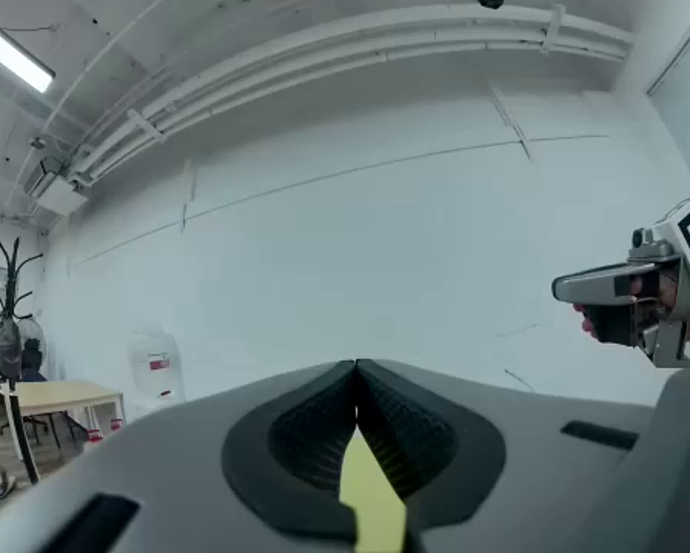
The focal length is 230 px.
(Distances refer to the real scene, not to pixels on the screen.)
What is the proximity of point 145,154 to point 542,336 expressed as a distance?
150.43 inches

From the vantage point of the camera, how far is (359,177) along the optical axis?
4.367 ft

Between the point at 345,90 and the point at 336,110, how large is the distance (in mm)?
235

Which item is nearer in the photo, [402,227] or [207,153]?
[402,227]

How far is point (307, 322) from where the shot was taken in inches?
49.99

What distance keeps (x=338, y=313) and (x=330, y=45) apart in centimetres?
157.6

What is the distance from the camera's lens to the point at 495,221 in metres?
1.13

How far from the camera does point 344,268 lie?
127.0 cm

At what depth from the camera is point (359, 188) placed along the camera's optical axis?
1320mm

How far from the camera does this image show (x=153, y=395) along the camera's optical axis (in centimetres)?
120.9

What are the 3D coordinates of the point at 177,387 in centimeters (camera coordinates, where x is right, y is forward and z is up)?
(-116.5, 137.6, -80.7)

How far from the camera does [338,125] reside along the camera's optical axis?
1.43 metres

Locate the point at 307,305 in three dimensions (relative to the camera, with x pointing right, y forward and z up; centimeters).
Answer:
(-20.9, 128.5, -16.4)

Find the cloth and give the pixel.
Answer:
[373, 509]

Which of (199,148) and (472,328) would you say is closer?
(472,328)

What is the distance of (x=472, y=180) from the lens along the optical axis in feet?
3.89

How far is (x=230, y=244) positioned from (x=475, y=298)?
4.968 ft

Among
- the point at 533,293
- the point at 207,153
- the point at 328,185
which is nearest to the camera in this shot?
the point at 533,293
